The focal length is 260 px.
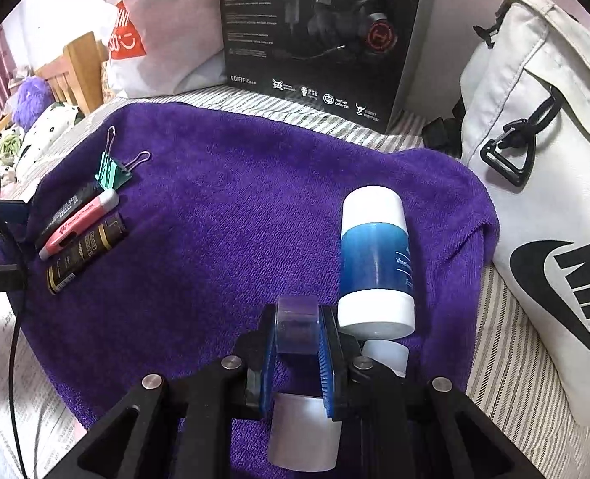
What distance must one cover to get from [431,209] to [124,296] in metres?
0.193

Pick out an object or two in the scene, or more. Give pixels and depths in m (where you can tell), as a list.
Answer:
- blue-and-white bottle [377,262]: 0.107 m
- small clear tape roll [297,325]
- small white cylinder [385,354]: 0.095 m

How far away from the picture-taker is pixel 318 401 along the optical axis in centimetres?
8.1

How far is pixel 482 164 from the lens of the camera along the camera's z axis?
0.412 feet

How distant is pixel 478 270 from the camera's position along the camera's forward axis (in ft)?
0.356

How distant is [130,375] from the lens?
103 mm

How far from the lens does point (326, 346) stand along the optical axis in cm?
8.8

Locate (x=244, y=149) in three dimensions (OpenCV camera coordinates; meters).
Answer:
(-0.038, -0.067, 0.182)

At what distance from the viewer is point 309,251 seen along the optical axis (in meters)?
0.148

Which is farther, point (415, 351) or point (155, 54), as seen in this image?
point (155, 54)

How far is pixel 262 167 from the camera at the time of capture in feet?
0.595

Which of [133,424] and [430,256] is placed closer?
[133,424]

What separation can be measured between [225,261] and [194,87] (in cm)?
27.1

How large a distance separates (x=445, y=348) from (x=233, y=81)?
1.119ft

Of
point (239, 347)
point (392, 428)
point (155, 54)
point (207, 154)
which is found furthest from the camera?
point (155, 54)

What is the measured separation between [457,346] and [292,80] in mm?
272

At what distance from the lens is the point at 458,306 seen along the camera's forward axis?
0.105m

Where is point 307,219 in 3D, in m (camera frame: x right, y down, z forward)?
(0.008, -0.012, 0.160)
